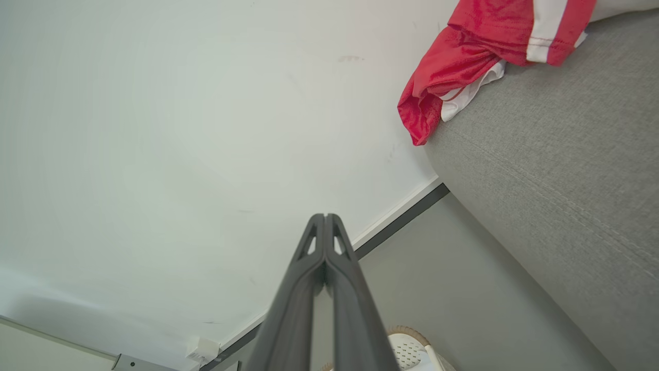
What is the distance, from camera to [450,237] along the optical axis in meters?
0.608

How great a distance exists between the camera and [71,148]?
51.0 cm

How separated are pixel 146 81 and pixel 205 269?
1.692 ft

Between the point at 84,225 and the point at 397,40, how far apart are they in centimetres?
85.8

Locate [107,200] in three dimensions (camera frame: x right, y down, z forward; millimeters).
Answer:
(-534, -12, 589)

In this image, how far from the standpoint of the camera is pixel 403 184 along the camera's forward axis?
660 millimetres

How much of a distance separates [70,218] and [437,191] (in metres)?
0.952

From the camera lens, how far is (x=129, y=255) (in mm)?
687

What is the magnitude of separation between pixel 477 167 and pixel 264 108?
16.31 inches

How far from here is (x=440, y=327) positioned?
50.3 centimetres

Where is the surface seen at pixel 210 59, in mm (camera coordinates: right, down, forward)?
(-219, -272, 457)

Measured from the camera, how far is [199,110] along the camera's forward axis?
0.504m

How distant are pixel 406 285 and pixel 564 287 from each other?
435 millimetres

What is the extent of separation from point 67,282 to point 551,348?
1189mm

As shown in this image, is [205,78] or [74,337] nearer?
[205,78]

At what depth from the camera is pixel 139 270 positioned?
28.31 inches

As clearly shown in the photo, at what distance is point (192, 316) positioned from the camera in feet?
2.825

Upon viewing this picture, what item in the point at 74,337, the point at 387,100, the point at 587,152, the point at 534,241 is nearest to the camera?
the point at 587,152

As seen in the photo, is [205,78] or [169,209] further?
[169,209]

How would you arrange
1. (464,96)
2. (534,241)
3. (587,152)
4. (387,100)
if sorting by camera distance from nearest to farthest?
(587,152) → (534,241) → (464,96) → (387,100)

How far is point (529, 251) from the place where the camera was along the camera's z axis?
0.236 m

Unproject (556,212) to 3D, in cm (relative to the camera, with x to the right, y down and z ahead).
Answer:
(18.0, 0.5, 18.9)
